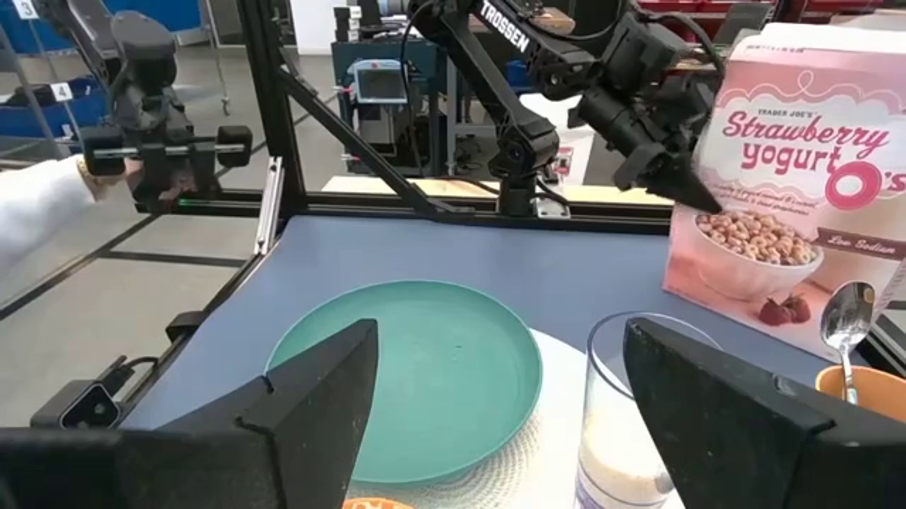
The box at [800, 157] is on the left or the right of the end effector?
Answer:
right
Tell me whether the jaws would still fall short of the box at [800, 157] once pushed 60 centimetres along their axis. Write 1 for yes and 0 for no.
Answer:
0
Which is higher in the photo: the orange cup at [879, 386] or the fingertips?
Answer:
the fingertips
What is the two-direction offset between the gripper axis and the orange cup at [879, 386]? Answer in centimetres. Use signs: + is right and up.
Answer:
28.5, -14.0
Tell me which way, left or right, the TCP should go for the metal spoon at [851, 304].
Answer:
right
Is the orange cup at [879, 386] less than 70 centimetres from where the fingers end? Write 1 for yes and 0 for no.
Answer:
1
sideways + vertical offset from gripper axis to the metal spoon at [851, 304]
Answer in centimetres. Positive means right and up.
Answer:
26.3, -8.5
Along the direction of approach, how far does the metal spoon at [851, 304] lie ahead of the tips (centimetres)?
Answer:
18.1
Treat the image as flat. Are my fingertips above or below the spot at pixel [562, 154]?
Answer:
below
